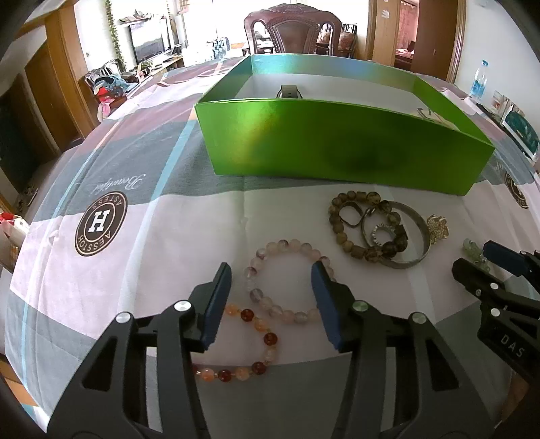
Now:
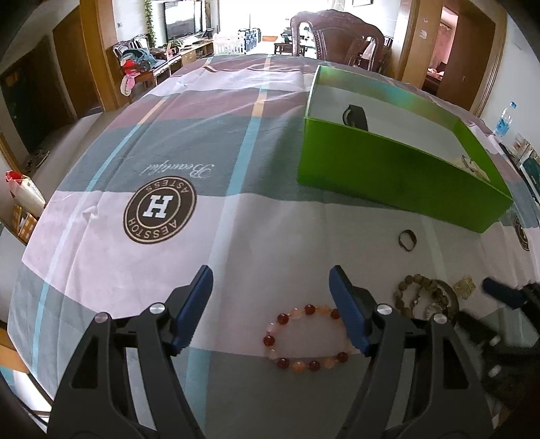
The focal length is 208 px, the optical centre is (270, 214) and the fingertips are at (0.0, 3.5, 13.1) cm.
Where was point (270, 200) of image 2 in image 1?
[186, 198]
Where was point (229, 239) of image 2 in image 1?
[144, 242]
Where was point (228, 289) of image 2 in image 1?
[141, 289]
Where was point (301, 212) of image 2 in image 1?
[217, 204]
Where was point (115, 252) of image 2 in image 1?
[68, 266]
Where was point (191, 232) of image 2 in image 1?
[120, 239]
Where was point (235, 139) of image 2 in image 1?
[168, 145]
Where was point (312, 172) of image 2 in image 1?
[227, 159]
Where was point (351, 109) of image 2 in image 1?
[283, 90]
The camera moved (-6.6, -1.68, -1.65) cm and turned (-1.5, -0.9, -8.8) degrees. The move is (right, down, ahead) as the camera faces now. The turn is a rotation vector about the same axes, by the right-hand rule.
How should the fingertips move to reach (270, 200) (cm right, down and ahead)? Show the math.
Match in image 1: (186, 198)
Lens distortion: small
Without the rotation = (186, 198) rotated by (1.5, 0.9, 8.8) degrees = (193, 180)
Parallax in x = 193 - 270 = -77 px
Pixels from centre = 193 - 270 = -77 px
Depth = (focal length * move right - pixels from centre * move ahead) / parallax = (208 * (-6.6) - (-77) * (-1.65)) / (-77) = (-1372.8 - 127.05) / (-77) = -1499.85 / (-77) = 19.5 cm
Right of the camera = (x - centre x) * depth / focal length = (270 - 270) * 19.5 / 208 = 0.0 cm
Down from the camera = (y - centre y) * depth / focal length = (200 - 214) * 19.5 / 208 = -1.3 cm
From the fingertips = (right, down, depth) - fingertips = (0.0, -1.3, 19.5) - (0.0, 3.5, 13.1) = (0.0, -4.8, 6.4) cm
Would the fingertips close on that exact spot? no
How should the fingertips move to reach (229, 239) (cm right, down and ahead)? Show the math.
Match in image 1: (144, 242)
Lens distortion: too large to triangulate
Depth: about 16.4 cm
Right of the camera = (x - centre x) * depth / focal length = (229 - 270) * 16.4 / 208 = -3.2 cm
Down from the camera = (y - centre y) * depth / focal length = (239 - 214) * 16.4 / 208 = 2.0 cm
From the fingertips = (right, down, depth) - fingertips = (-3.2, 2.0, 16.4) - (0.0, 3.5, 13.1) = (-3.2, -1.5, 3.3) cm
Would the fingertips close on that exact spot? no
